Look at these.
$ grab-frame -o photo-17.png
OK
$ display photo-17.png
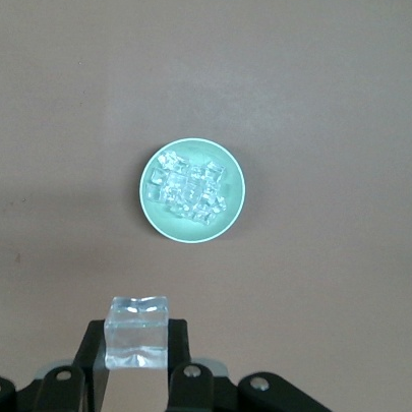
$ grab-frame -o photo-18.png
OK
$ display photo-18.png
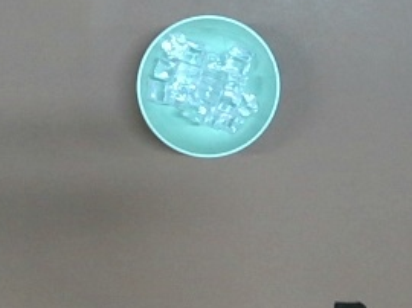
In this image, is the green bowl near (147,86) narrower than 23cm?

yes

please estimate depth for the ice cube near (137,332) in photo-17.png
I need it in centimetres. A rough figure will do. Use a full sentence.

The picture puts the ice cube near (137,332) in photo-17.png at a depth of 14cm.

